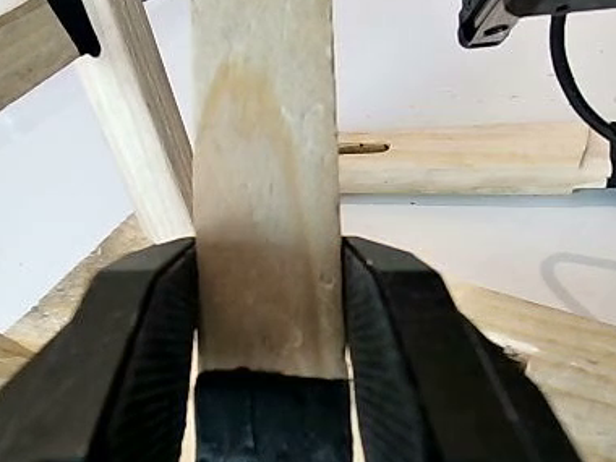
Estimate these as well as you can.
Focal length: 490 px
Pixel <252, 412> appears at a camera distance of 92 mm.
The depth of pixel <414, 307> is 71 mm.
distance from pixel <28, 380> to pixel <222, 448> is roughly 44 mm
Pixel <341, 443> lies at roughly 90 mm from the camera.
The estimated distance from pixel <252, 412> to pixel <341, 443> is 17 mm.
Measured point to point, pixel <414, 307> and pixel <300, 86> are 47 mm apart.
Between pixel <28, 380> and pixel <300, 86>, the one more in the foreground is pixel <28, 380>.
